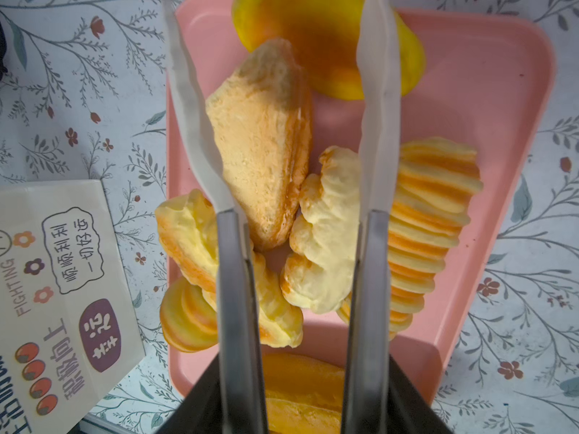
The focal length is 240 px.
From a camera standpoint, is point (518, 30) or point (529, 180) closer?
point (518, 30)

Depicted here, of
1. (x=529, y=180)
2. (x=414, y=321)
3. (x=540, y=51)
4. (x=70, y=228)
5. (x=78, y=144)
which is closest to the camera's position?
(x=540, y=51)

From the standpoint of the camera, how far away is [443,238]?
0.488ft

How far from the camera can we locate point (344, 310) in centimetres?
18.7

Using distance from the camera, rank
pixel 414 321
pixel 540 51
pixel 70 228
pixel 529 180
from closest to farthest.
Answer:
1. pixel 540 51
2. pixel 529 180
3. pixel 414 321
4. pixel 70 228

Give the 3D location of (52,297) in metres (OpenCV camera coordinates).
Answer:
(-0.206, 0.065, 0.227)

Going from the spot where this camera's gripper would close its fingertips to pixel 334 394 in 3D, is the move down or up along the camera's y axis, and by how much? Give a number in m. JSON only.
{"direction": "down", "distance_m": 0.084}

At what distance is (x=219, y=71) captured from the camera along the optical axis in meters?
0.198

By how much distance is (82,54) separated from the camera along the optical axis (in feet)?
0.774

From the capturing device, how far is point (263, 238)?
0.619 ft

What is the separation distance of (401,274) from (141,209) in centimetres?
25.4

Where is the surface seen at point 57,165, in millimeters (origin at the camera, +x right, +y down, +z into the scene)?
(-251, -53, 279)

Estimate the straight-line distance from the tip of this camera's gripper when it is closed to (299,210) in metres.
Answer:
0.100

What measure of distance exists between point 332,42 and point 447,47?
0.271ft

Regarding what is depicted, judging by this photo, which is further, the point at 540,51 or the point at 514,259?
the point at 514,259

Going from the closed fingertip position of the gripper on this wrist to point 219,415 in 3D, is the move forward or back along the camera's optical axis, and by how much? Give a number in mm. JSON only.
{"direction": "back", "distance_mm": 34}

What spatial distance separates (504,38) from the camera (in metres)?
0.141

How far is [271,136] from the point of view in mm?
137

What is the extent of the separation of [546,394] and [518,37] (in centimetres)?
26.1

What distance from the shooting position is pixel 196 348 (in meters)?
0.225

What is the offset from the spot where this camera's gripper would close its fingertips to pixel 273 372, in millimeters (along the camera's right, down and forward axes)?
(-18, 79, 122)

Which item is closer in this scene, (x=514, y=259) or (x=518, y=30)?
(x=518, y=30)

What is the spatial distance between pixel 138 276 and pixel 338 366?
23.7 cm

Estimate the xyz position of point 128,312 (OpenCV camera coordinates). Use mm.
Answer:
(-184, 103, 295)

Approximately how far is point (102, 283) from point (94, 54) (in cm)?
20.9

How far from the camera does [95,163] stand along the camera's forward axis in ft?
0.866

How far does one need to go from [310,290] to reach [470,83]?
6.60 inches
